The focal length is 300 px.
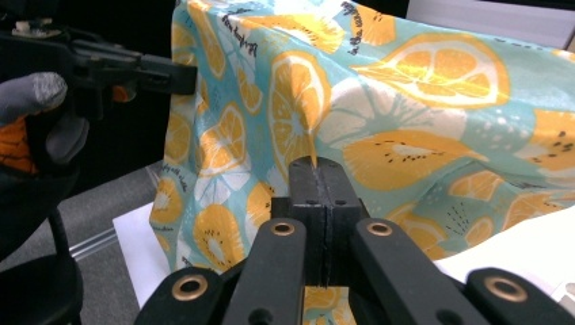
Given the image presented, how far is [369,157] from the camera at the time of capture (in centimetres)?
12.0

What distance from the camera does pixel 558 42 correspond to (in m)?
1.076

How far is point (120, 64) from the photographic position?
209 mm

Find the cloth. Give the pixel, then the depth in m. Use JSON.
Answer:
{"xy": [408, 102], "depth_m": 0.122}

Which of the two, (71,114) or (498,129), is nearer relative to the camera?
(498,129)

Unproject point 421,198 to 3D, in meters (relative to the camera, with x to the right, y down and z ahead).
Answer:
(0.066, 0.018, 0.144)

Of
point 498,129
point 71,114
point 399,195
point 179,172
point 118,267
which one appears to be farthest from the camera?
point 118,267

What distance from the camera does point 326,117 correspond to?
0.111m

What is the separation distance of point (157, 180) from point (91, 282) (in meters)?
0.532

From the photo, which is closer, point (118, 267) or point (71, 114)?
point (71, 114)

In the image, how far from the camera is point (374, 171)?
12.6cm

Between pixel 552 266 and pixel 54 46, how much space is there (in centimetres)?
47.8

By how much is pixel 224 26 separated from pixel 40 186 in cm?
20.3

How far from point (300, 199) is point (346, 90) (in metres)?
0.062

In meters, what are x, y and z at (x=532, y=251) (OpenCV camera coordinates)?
(0.270, 0.098, 0.321)

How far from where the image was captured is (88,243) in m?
1.182

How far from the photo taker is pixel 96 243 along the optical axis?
1182 millimetres

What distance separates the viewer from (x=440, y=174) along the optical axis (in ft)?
0.424
